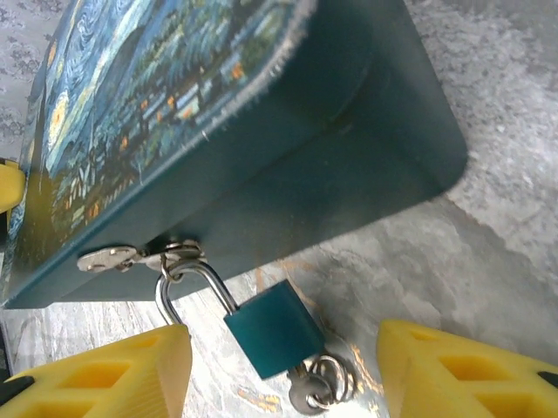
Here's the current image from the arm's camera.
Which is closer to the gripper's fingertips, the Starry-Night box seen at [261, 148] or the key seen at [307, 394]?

The key

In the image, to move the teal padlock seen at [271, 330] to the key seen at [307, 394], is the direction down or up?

Down

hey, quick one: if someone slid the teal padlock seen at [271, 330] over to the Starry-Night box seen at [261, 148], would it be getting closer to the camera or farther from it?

Closer

